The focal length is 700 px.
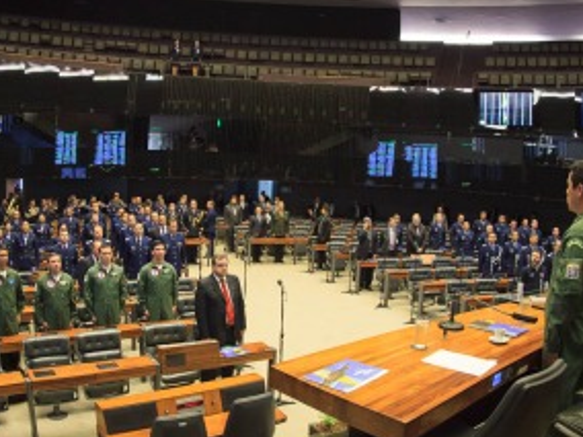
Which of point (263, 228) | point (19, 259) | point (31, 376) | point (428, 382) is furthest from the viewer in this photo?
point (263, 228)

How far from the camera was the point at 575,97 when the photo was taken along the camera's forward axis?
62.0 feet

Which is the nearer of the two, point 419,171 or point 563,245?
point 563,245

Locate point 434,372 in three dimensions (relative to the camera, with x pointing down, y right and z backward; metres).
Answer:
(0.78, 0.72, -3.57)

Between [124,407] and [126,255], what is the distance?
968cm

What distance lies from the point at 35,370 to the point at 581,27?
21.6m

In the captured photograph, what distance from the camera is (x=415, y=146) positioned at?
74.8ft

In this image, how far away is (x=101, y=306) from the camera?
947 centimetres

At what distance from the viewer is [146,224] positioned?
15866mm

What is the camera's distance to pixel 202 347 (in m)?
7.49

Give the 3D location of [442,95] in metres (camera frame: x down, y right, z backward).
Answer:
(-3.69, 4.51, -21.24)

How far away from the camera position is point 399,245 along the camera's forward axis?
16754 mm

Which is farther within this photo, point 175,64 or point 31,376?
point 175,64

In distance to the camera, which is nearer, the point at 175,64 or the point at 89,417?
the point at 89,417

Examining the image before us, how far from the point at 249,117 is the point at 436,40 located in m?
8.35

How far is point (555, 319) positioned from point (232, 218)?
1651 centimetres

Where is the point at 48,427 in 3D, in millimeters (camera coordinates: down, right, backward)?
(2258, -2624, -7380)

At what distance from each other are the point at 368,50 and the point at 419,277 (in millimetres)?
12764

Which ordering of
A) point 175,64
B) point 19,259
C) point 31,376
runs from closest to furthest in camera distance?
point 31,376
point 19,259
point 175,64

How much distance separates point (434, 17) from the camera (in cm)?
2464

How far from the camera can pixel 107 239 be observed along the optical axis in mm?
15831

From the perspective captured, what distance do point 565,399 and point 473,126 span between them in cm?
1777

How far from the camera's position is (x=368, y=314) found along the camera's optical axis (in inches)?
501
